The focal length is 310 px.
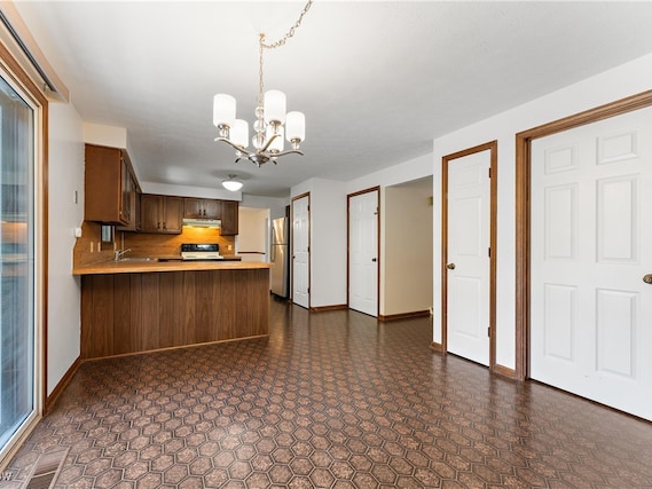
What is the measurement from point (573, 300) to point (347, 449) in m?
2.02

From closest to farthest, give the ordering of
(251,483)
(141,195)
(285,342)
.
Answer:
(251,483) < (285,342) < (141,195)

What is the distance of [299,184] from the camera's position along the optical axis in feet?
18.8

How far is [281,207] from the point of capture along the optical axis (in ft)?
24.0

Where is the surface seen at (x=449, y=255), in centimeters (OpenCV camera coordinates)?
(130, 12, 327)

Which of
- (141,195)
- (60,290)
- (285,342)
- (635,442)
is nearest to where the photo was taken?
(635,442)

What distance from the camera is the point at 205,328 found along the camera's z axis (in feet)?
11.3

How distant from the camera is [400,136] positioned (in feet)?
11.1

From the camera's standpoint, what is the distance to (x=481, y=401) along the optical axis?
88.7 inches

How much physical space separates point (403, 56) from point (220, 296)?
2957mm

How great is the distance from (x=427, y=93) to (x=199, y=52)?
1670 millimetres

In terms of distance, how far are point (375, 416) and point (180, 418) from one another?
1252mm

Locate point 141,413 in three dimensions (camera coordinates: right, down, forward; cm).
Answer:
(-121, 111, 196)

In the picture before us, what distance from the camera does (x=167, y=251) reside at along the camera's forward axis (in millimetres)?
6026

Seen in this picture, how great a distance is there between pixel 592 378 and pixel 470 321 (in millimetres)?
961

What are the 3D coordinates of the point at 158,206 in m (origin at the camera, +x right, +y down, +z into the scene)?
(-3.19, -0.72, 5.69)

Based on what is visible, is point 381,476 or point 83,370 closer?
point 381,476

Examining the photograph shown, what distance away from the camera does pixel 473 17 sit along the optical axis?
5.36 feet

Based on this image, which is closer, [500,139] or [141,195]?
[500,139]

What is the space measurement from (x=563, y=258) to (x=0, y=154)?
146 inches

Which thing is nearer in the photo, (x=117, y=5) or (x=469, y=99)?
(x=117, y=5)

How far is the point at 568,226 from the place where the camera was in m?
2.41

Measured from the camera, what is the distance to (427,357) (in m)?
3.13
